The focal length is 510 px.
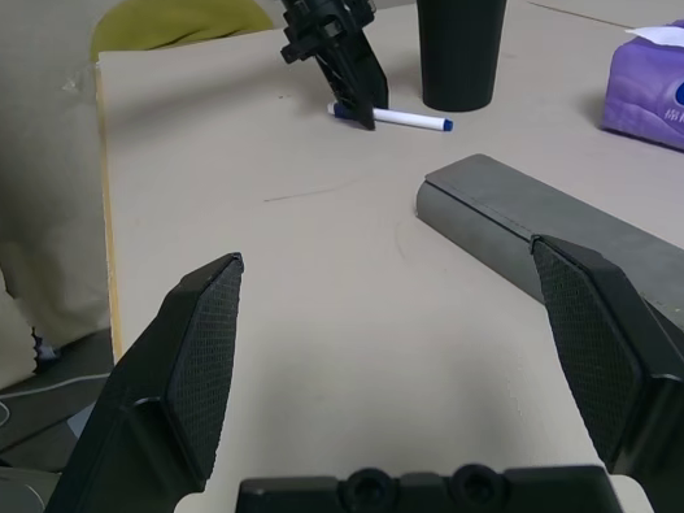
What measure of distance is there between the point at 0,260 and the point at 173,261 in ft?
3.521

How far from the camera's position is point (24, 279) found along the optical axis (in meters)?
1.185

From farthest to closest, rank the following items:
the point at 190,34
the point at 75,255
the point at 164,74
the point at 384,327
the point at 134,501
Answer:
the point at 75,255, the point at 190,34, the point at 164,74, the point at 384,327, the point at 134,501

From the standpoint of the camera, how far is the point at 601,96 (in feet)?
1.426

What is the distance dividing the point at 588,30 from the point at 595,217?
0.449 metres

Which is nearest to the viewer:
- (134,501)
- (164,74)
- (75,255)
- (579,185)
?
(134,501)

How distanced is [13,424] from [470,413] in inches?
49.57

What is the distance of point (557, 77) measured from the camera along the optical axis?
47.7 cm

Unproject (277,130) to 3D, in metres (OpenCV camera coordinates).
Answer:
(-0.056, -0.109, 0.437)

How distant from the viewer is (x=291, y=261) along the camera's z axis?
29.0cm

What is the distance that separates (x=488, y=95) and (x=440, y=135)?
2.89 inches

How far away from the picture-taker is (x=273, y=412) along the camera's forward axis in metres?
0.208

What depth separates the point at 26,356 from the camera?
1.212 m

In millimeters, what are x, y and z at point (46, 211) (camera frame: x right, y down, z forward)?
(-661, -102, 1138)

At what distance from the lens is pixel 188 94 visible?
20.70 inches

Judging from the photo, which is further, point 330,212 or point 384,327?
point 330,212

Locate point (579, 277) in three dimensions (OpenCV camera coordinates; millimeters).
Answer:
(48, 4, 102)

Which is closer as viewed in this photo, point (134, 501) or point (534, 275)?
point (134, 501)

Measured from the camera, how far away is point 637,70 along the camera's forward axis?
1.118 feet

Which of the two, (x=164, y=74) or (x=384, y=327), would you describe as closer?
(x=384, y=327)

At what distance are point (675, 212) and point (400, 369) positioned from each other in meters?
0.199

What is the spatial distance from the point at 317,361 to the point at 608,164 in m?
0.250

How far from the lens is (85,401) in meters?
1.180
